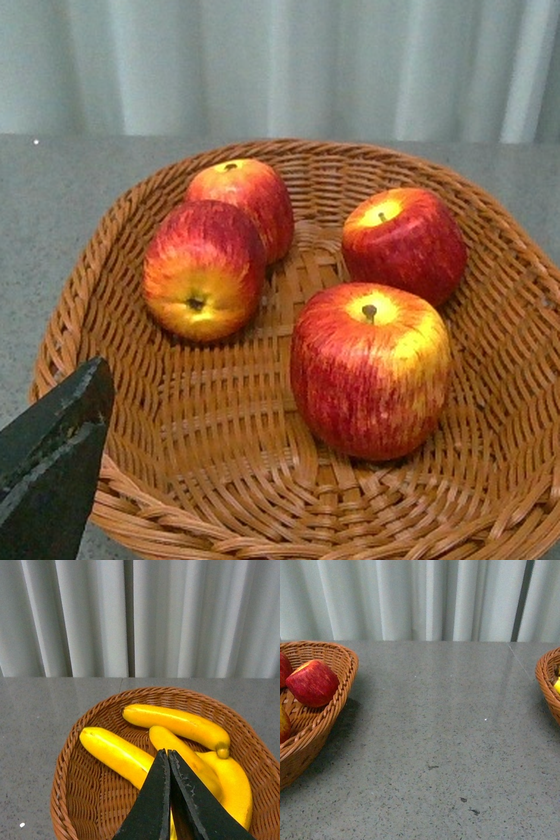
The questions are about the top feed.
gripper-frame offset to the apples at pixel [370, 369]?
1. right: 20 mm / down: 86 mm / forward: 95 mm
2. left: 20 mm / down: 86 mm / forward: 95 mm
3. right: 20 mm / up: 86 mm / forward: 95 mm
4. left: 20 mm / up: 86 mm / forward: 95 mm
1.
